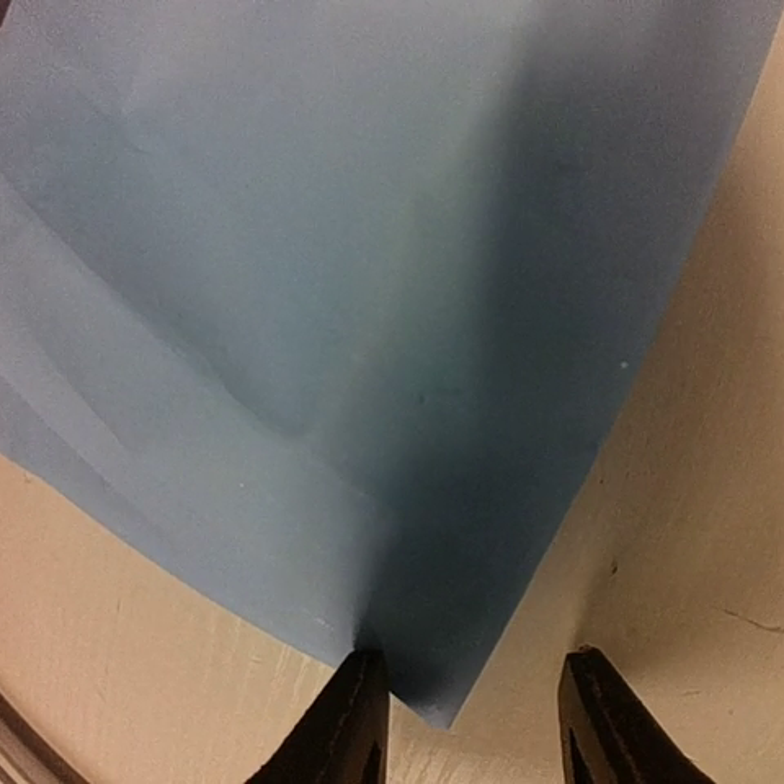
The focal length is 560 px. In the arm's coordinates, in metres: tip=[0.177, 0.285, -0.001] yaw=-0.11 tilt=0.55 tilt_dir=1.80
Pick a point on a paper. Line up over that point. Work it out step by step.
Paper: at (317, 270)
Going straight down, the gripper lands at: (490, 659)
Error right in the picture ≈ -0.035 m
Error up in the picture ≈ 0.077 m
Picture right, in the arm's axes = (cos(yaw), sin(yaw)) = (cos(-0.11), sin(-0.11)) = (0.994, -0.110)
Picture up, in the arm's axes = (-sin(yaw), cos(yaw)) = (0.110, 0.994)
Move = error right × picture right + error up × picture up = -0.035 × (0.994, -0.110) + 0.077 × (0.110, 0.994) = (-0.026, 0.080) m
Goal = tip + move = (0.177, 0.285) + (-0.026, 0.080) = (0.151, 0.365) m
Distance to move = √((-0.026)² + 0.080²) = 0.084 m
Lined up before moving (within 0.02 m)? 0.084 ≥ 0.02, so no
